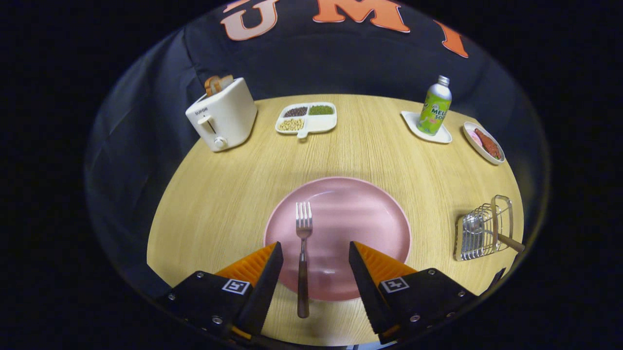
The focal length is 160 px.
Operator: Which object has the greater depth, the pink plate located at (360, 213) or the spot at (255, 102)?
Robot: spot at (255, 102)
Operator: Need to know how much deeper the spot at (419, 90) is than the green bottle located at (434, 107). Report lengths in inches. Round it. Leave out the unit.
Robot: 7
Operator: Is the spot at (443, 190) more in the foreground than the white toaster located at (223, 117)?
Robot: Yes
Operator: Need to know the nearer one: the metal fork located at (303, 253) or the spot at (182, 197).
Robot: metal fork located at (303, 253)
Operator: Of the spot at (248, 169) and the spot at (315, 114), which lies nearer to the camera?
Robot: spot at (248, 169)
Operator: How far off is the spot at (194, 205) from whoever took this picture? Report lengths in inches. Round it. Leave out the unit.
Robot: 11
